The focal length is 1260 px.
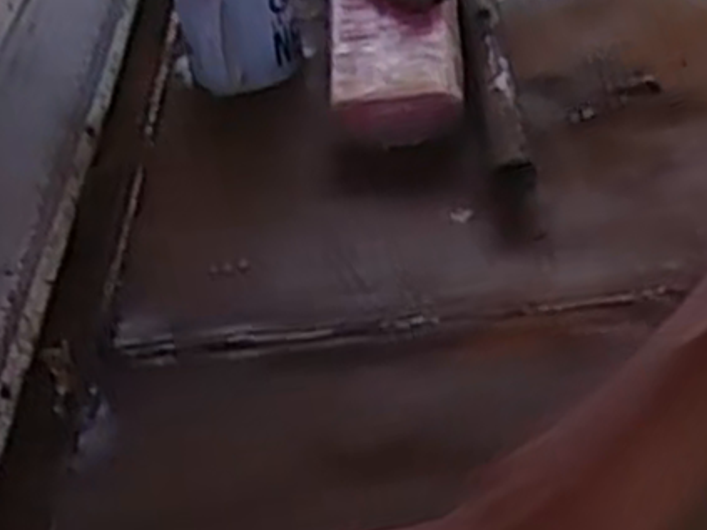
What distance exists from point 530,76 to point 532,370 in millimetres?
305

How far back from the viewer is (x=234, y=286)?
716mm

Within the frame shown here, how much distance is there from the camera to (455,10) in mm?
872

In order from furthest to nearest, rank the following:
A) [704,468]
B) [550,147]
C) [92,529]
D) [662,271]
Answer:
[550,147]
[662,271]
[92,529]
[704,468]

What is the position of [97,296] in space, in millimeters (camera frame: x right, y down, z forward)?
(-142, 18, 730)

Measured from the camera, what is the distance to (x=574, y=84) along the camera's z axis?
33.91 inches

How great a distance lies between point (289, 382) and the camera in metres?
0.645

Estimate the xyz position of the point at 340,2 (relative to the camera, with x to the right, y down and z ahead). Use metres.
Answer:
(-0.009, -0.186, 0.901)

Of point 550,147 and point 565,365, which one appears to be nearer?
point 565,365

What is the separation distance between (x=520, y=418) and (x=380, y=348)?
0.087m

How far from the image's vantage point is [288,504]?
59.3 cm

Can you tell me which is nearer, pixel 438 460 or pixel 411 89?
pixel 438 460

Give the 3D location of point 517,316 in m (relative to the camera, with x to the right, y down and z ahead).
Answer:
(0.087, 0.028, 0.667)

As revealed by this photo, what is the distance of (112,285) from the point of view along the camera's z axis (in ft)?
2.406

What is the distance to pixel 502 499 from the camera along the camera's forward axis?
1.049 feet

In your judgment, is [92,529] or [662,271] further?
[662,271]

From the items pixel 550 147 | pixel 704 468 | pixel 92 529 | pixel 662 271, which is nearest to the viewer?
pixel 704 468

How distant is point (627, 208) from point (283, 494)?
291mm

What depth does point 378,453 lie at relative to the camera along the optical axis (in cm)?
61.0

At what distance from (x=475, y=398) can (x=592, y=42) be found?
1.242 feet

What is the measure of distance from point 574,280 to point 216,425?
0.210 meters

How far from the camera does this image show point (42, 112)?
815 millimetres

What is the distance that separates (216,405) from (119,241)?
6.61 inches
